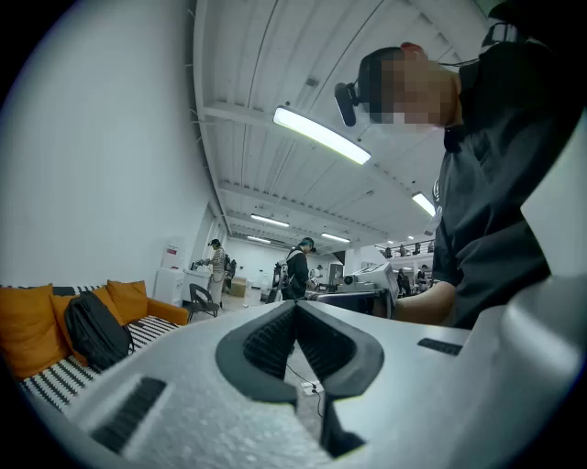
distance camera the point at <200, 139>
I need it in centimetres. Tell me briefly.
Along the camera's viewing axis, the point at <200, 139> is 165 centimetres out.
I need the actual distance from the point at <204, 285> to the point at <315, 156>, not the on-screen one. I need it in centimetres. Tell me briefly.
The point at <204, 285> and the point at <315, 156> sit about 316 centimetres from each other.
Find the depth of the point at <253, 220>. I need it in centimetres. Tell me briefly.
From the viewpoint of this photo, the point at <253, 220> is 448 centimetres away.
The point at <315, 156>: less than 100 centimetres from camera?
no
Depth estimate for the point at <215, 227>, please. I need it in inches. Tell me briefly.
Measured from the camera, the point at <215, 227> is 168 inches away.
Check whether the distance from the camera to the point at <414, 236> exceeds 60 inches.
yes
